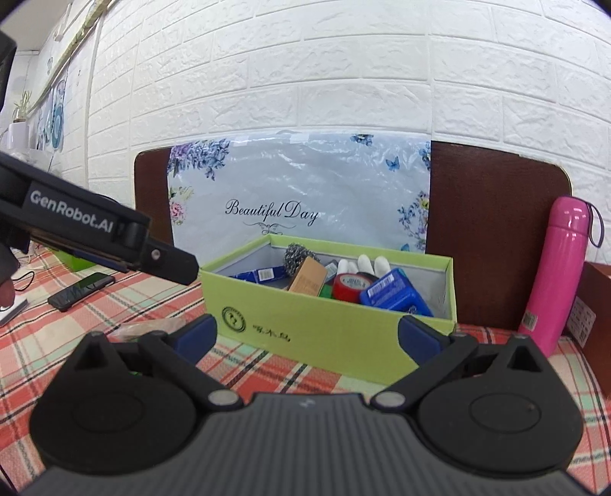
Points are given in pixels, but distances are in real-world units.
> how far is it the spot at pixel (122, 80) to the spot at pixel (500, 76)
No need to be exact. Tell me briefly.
~35 inches
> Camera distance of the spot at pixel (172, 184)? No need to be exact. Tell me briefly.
It's 21 inches away.
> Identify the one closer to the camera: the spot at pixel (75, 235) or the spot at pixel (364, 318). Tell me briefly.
The spot at pixel (75, 235) sits closer.
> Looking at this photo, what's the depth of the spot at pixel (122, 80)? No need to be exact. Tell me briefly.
23 inches from the camera.
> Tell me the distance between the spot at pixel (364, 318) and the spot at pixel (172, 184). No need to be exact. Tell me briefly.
Roughly 19 inches.
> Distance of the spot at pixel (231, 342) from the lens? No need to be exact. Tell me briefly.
Somewhere near 13 inches.
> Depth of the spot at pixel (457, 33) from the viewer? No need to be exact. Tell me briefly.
Maybe 11 inches.
